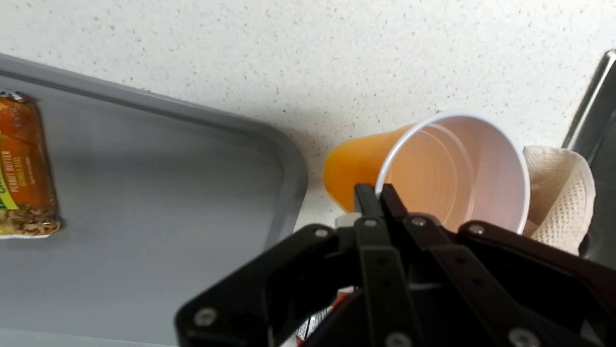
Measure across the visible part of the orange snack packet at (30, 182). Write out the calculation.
Actual span ≈ 11.6 cm
Opposite edges: (30, 101), (30, 237)
Apparent span = 237 − 101 = 136 px
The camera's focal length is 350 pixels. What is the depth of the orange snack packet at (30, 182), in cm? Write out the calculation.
Depth = focal length × actual span ÷ apparent span = 350 × 11.6 ÷ 136 = 29.9 cm
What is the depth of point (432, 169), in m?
0.220
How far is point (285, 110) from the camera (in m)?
0.310
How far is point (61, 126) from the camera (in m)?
0.290
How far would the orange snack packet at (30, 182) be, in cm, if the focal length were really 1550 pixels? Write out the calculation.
Depth = focal length × actual span ÷ apparent span = 1550 × 11.6 ÷ 136 = 132.2 cm
